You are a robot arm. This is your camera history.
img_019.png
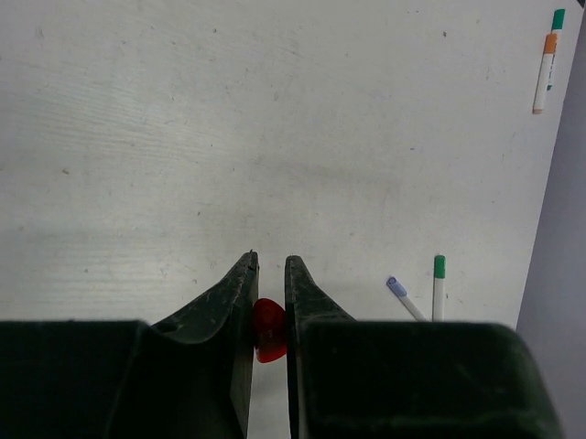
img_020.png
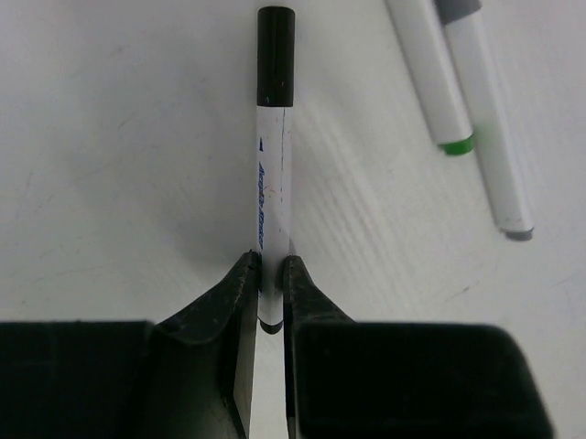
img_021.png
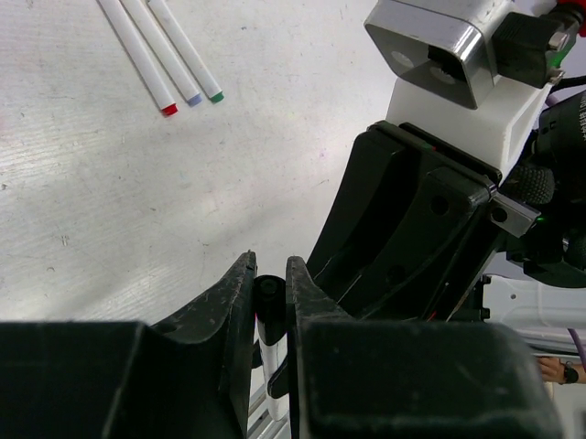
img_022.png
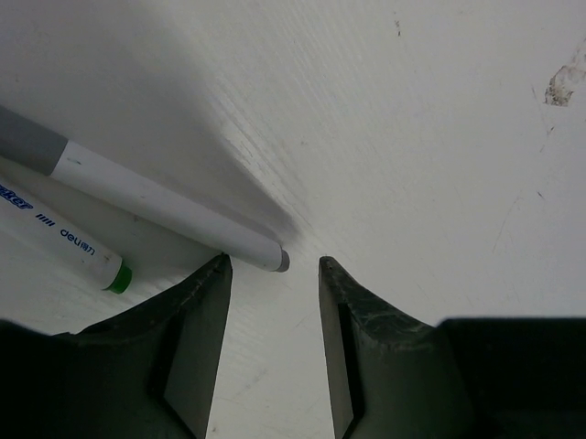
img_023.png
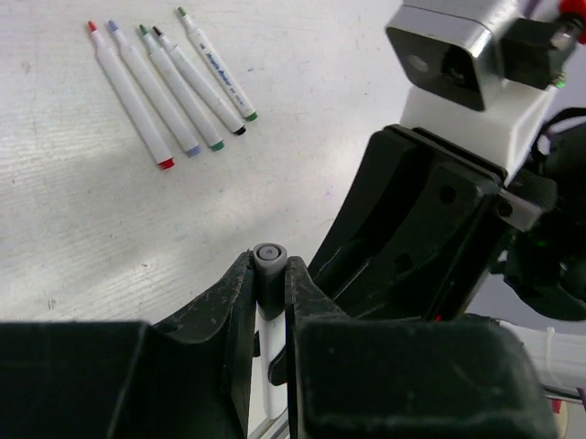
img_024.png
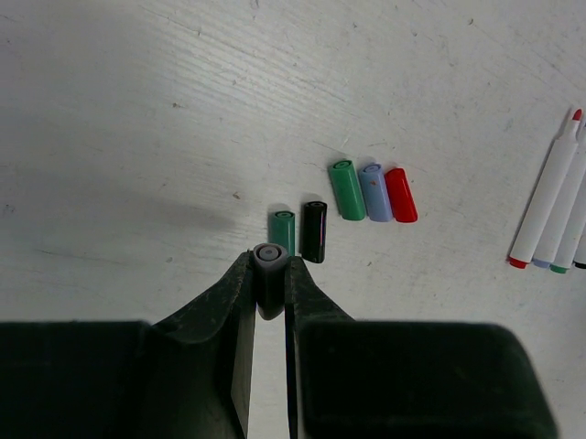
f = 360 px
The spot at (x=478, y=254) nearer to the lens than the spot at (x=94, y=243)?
No
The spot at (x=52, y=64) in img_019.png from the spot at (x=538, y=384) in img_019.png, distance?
26.8 cm
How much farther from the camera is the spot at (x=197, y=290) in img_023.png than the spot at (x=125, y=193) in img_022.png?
19.5 cm
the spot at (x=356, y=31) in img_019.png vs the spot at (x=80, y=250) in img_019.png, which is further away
The spot at (x=356, y=31) in img_019.png
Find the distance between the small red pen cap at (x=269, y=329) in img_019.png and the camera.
12.3 cm
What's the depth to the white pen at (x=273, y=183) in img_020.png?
13.0 cm
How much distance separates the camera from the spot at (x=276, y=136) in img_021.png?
39.5 cm
